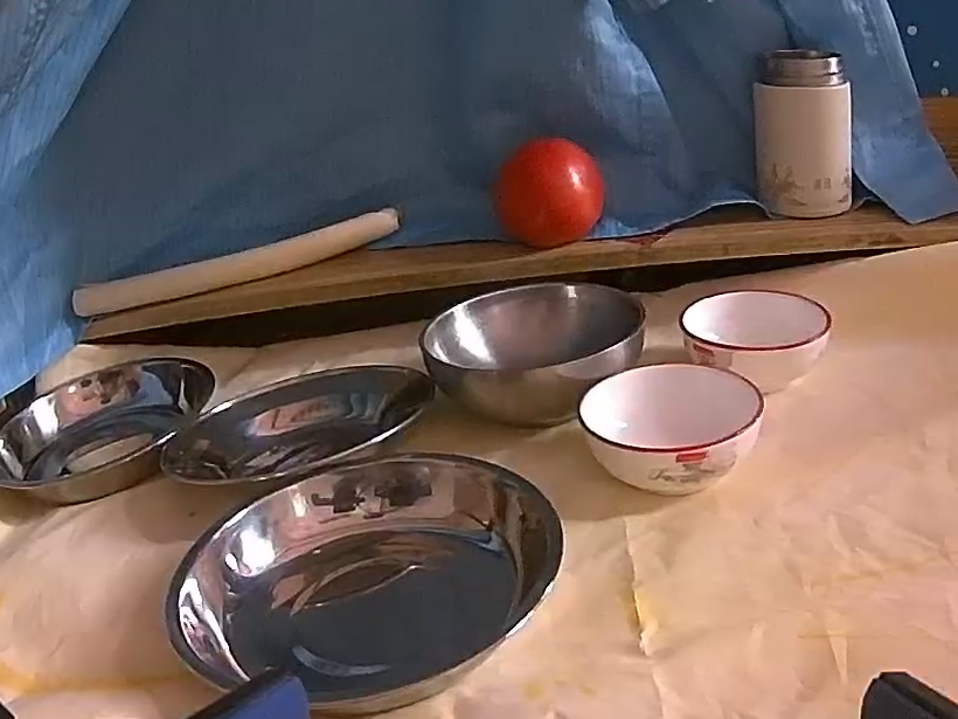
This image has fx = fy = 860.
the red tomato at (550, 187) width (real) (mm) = 68
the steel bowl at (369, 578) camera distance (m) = 0.356
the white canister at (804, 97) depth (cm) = 49.8
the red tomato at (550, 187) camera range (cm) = 50.5
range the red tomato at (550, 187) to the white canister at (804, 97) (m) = 0.172
